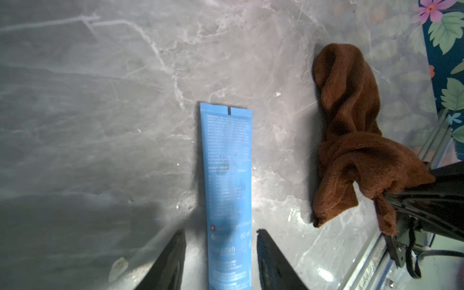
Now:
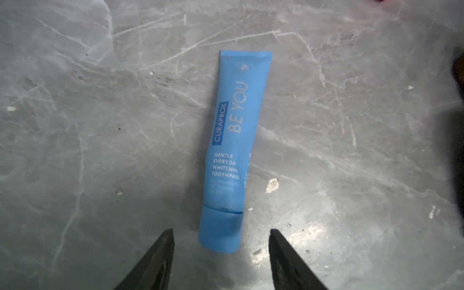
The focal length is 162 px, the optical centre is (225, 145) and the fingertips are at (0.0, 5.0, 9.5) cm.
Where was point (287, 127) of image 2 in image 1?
[131, 180]
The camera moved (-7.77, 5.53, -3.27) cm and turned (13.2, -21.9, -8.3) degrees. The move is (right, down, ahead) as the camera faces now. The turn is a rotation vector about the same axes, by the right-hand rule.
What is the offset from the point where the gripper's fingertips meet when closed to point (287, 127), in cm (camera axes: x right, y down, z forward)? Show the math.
Match in image 1: (131, 180)
Lens distortion: small
With the camera's turn undone = (131, 180) rotated by (-13.2, 21.9, 8.3) degrees = (192, 205)
Parallax in x = 192 - 287 = -95 px
Pixels from centre = 192 - 225 = -33 px
Depth = (focal length * move right - pixels from centre * move ahead) / parallax = (162 * (-7.77) - (-33) * (-3.27)) / (-95) = (-1258.74 - 107.91) / (-95) = -1366.65 / (-95) = 14.4 cm
Right of the camera = (x - centre x) * depth / focal length = (287 - 225) * 14.4 / 162 = 5.5 cm
Down from the camera = (y - centre y) * depth / focal length = (127 - 145) * 14.4 / 162 = -1.6 cm
Offset = (right, down, depth) - fingertips = (5.5, -1.6, 14.4) - (0.0, 5.0, 9.5) = (5.5, -6.6, 4.9) cm
Would the fingertips close on that exact spot? no
